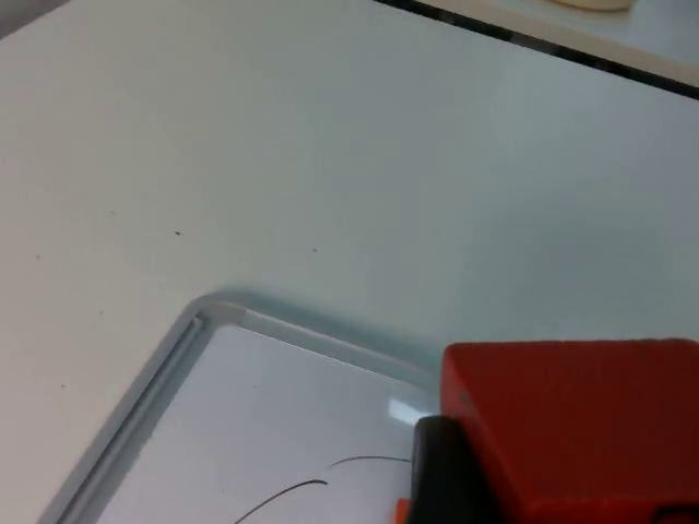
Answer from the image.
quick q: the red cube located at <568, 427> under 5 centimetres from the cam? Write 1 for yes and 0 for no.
0
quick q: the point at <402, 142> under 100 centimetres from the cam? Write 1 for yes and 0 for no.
1
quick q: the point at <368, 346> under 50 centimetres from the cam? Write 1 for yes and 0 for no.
1
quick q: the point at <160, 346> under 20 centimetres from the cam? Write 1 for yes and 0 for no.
0
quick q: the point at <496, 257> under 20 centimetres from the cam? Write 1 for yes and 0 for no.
0
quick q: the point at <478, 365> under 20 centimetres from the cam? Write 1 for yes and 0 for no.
1
